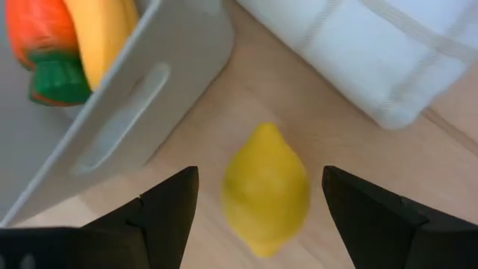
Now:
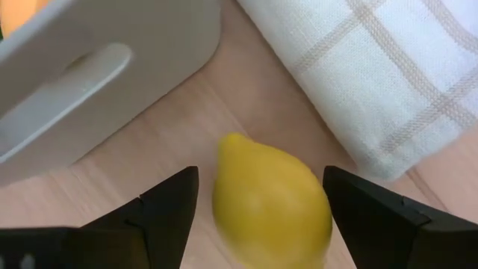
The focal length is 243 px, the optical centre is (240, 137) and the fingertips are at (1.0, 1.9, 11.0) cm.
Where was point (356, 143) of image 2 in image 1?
[366, 99]
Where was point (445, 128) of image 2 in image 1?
[447, 67]
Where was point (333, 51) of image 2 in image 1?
[327, 25]
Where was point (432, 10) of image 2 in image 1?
out of view
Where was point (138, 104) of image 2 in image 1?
[185, 105]
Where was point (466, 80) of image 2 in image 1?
[462, 18]
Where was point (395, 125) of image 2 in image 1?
[399, 75]
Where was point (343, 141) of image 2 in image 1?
[355, 100]
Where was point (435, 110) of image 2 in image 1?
[435, 53]
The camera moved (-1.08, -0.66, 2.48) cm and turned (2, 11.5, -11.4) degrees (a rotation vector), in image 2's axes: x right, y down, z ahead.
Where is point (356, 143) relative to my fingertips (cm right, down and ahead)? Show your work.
In image 1: (366, 99)
Lens distortion: small
Without the rotation = (366, 99) rotated by (-2, -11.5, 11.4) degrees = (313, 129)
Disparity in x = 313 − 356 = -43 px
Pixels from centre = 313 − 240 = 73 px
Depth = (focal length × move right − pixels from centre × move ahead) / disparity = (243 × (-1.08) − 73 × 2.48) / (-43) = (-262.44 − 181.04) / (-43) = -443.48 / (-43) = 10.3 cm
Right of the camera = (x − centre x) × depth / focal length = (356 − 240) × 10.3 / 243 = 4.9 cm
Down from the camera = (y − centre y) × depth / focal length = (143 − 137) × 10.3 / 243 = 0.3 cm
From the fingertips = (right, down, depth) − fingertips = (4.9, 0.3, 10.3) − (1.0, 1.9, 11.0) = (3.9, -1.6, -0.7) cm
Between the fingers? maybe
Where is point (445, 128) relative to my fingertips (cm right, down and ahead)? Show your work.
In image 1: (447, 67)
Lens distortion: small
Without the rotation = (447, 67) rotated by (-2, -11.5, 11.4) degrees = (381, 117)
Disparity in x = 381 − 445 = -64 px
Pixels from centre = 381 − 240 = 141 px
Depth = (focal length × move right − pixels from centre × move ahead) / disparity = (243 × (-1.08) − 141 × 2.48) / (-64) = (-262.44 − 349.68) / (-64) = -612.12 / (-64) = 9.6 cm
Right of the camera = (x − centre x) × depth / focal length = (445 − 240) × 9.6 / 243 = 8.1 cm
Down from the camera = (y − centre y) × depth / focal length = (128 − 137) × 9.6 / 243 = -0.4 cm
From the fingertips = (right, down, depth) − fingertips = (8.1, -0.4, 9.6) − (1.0, 1.9, 11.0) = (7.1, -2.3, -1.4) cm
Between the fingers? no
